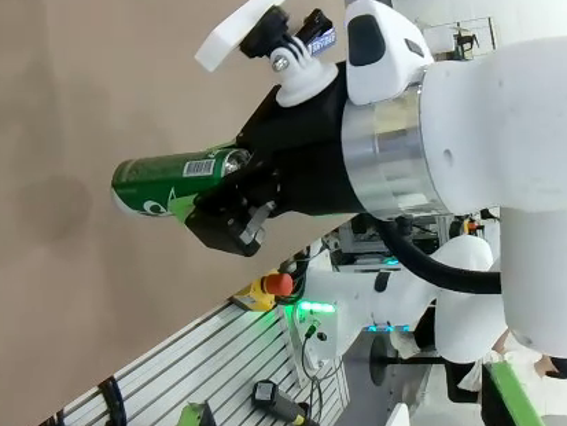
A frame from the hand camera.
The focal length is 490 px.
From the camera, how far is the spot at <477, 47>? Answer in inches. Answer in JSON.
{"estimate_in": 99.2}
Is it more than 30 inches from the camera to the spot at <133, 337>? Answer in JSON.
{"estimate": false}
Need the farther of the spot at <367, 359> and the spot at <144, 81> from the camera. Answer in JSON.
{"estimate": "spot at <367, 359>"}
